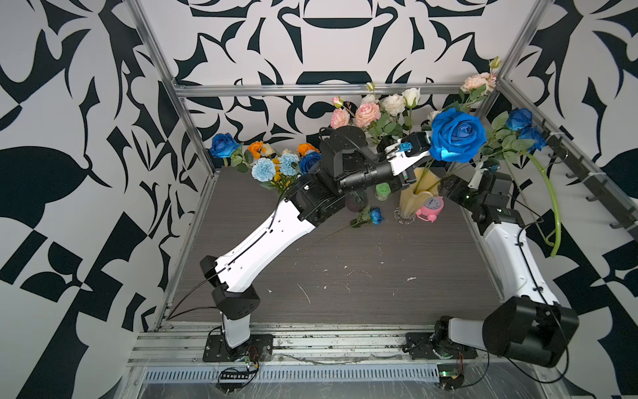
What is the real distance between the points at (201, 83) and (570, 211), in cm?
124.6
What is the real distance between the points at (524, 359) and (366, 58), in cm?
90.3
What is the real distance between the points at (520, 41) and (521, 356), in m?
0.925
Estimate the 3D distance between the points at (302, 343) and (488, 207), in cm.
63.4
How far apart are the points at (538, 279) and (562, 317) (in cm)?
6.5
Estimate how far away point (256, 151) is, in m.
0.812
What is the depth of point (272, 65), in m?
0.898
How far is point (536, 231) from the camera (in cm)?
74.8
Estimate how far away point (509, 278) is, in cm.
46.9
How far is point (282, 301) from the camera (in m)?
0.847
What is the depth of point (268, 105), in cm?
101.5
